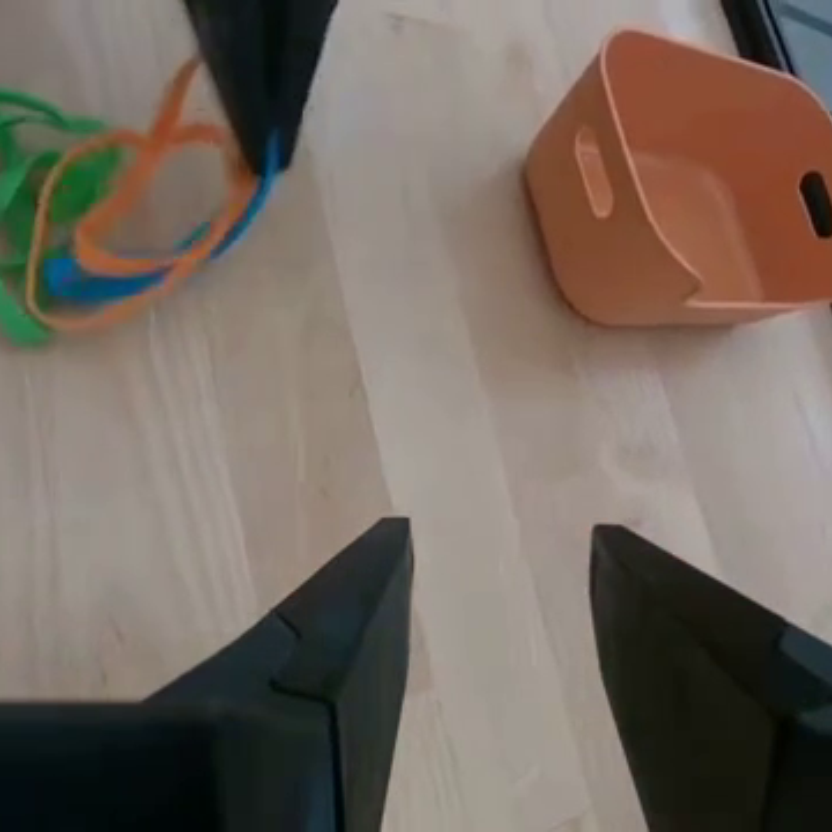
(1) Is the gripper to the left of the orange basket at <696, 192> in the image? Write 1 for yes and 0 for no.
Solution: 1
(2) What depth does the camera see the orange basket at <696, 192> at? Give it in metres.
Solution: 0.365 m
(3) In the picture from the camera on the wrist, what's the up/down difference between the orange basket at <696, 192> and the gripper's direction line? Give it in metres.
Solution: 0.031 m up
